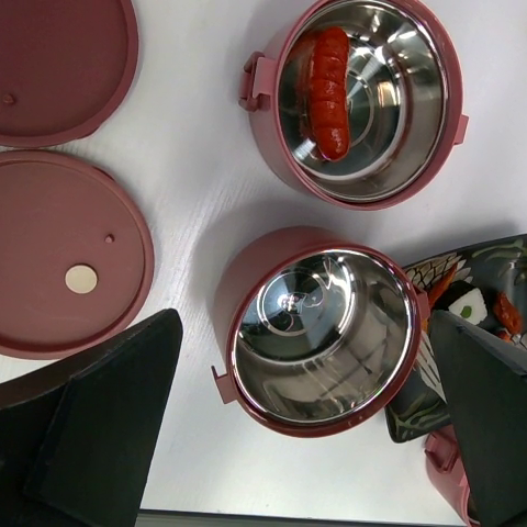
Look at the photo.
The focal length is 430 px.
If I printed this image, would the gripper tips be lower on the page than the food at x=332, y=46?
yes

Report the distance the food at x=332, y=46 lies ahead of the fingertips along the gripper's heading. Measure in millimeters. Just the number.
238

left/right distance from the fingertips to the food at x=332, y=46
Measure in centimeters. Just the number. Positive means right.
1.4

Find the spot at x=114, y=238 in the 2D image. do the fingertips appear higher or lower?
lower

